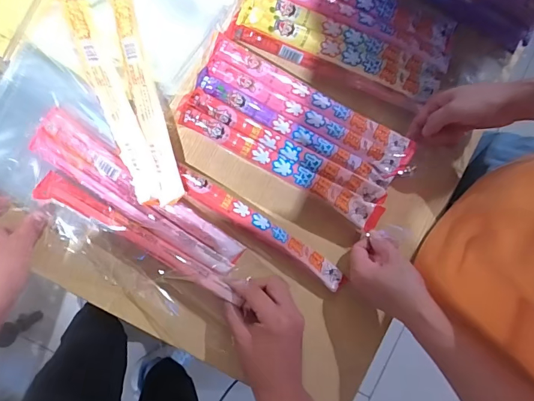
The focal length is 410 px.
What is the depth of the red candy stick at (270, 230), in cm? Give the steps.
Opposite edges: (182, 179), (341, 280)
True size: about 23.7 cm
Size in pixels = sqrt((341 - 182)^2 + (280 - 179)^2) = 188 px
Distance = focal length * true size / size in pixels = 410 * 23.7 / 188 = 51.7 cm
